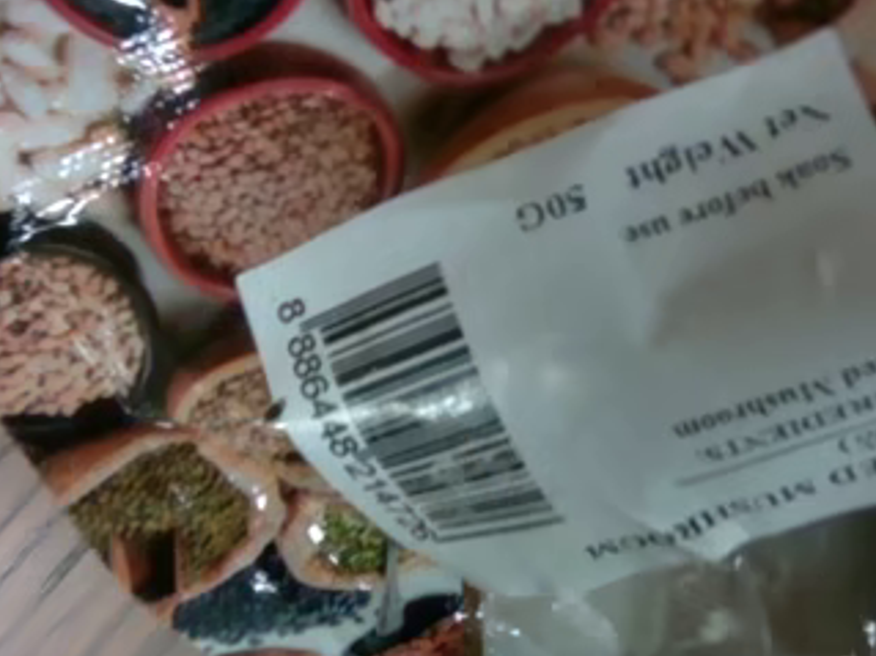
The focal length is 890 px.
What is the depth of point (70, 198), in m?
0.08
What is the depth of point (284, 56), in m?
0.07
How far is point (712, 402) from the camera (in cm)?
8.2
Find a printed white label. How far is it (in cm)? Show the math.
Location: (616, 355)
Edges: (537, 148), (692, 553)
Span in pixels = √((692 − 537)² + (553 − 148)²) = 434 px
Physical span ≈ 4.2 cm
Distance from the camera = focal length × physical span ÷ span in pixels = 890 × 4.2 ÷ 434 = 8.6 cm
